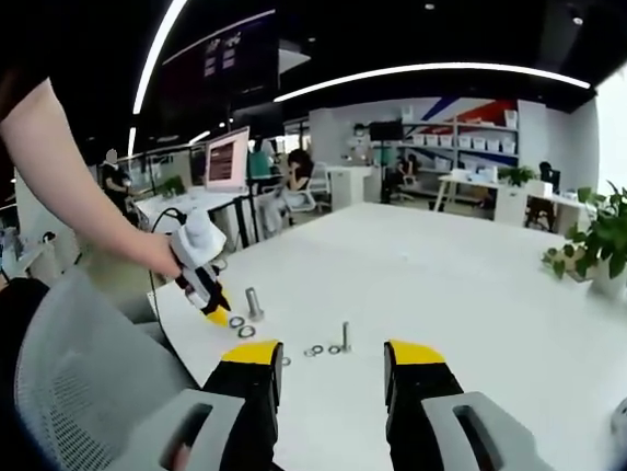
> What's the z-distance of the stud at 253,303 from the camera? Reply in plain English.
The distance between the lens and the stud at 253,303 is 1.4 ft.
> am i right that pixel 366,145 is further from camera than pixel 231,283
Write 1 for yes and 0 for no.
1
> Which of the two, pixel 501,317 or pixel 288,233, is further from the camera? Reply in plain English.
Of pixel 501,317 and pixel 288,233, the one sitting further away is pixel 288,233.
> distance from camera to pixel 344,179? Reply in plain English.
Measured from the camera, pixel 344,179 is 12.2 ft away.
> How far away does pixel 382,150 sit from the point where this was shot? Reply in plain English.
The range from the camera to pixel 382,150 is 13.0 ft.
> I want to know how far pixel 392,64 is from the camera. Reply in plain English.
In camera coordinates, pixel 392,64 has a depth of 11.0 ft.
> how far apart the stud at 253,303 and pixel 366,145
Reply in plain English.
The vector from the stud at 253,303 to pixel 366,145 has a length of 17.6 ft.
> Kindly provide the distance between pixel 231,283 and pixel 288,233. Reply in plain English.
The distance of pixel 231,283 from pixel 288,233 is about 1.2 ft.
